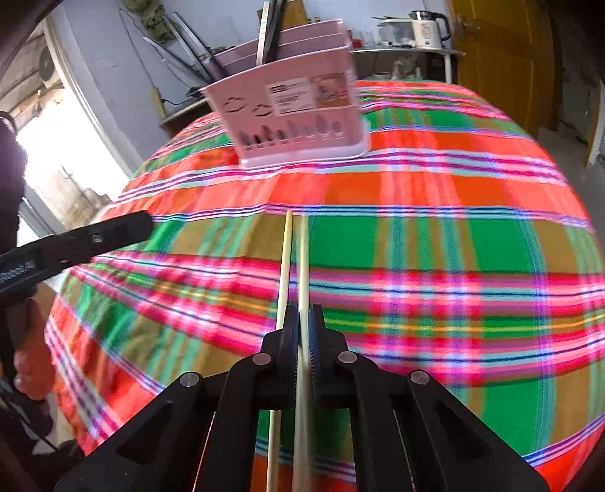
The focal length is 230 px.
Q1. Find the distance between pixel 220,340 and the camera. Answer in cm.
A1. 13.3 cm, roughly.

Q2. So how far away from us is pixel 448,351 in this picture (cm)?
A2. It's about 9.2 cm away.

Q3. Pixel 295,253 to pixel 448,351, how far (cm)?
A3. About 11.2 cm.

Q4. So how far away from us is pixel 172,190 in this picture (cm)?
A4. The camera is 27.5 cm from pixel 172,190.

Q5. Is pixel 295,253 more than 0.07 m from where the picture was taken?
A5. Yes.

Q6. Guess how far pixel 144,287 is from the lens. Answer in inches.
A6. 7.3 in or so.

